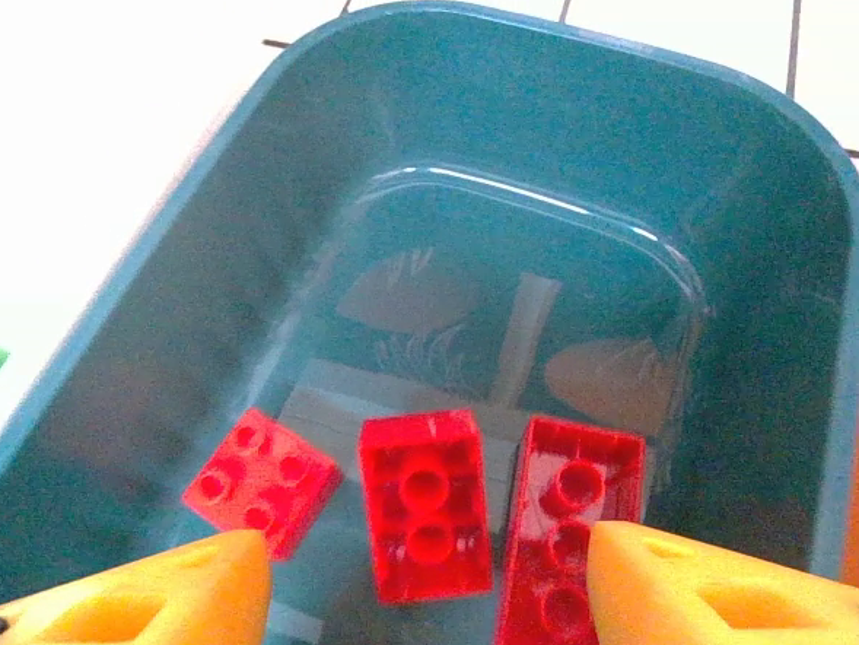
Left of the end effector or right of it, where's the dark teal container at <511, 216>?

Pretty sure it's right.

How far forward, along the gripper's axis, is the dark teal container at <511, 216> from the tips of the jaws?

Roughly 14.5 cm.

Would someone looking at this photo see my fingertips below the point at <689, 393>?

Yes.

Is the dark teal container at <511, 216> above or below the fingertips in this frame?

In the frame, the dark teal container at <511, 216> is above the fingertips.

